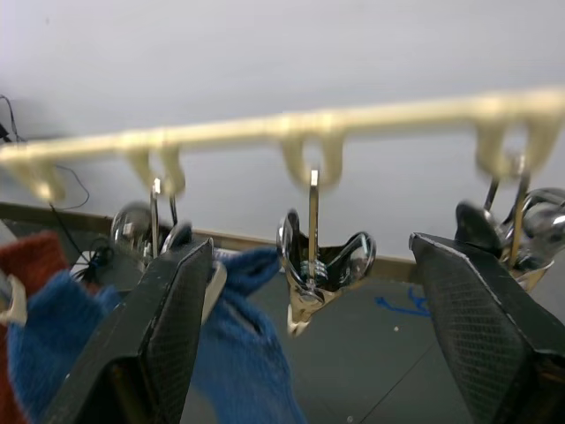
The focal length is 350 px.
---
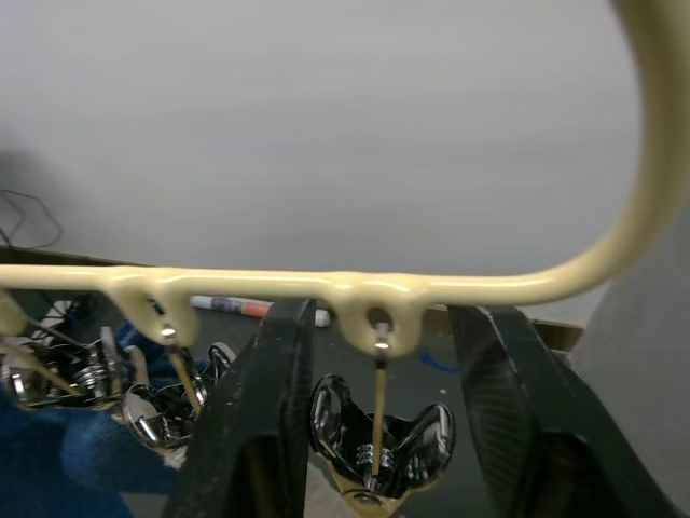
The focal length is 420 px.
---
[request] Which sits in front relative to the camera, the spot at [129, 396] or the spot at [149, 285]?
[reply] spot at [149, 285]
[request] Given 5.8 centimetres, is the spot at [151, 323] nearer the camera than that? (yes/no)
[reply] no
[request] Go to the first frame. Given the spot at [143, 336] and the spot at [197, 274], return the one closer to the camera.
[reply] spot at [143, 336]
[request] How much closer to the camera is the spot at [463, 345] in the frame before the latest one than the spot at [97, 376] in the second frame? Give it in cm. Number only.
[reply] 4.7
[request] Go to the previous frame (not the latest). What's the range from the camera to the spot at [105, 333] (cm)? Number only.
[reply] 6.4
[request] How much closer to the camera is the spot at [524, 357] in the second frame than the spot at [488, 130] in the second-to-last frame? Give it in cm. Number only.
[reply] 3.5
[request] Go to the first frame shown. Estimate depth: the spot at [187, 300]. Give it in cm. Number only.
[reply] 8.0
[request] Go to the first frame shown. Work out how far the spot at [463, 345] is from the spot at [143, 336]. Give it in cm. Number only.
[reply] 6.7
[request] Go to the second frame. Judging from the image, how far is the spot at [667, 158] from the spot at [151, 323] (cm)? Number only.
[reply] 10.7
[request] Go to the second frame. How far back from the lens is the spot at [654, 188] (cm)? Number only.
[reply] 6.7
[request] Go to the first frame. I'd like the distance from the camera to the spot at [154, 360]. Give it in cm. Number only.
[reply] 6.2
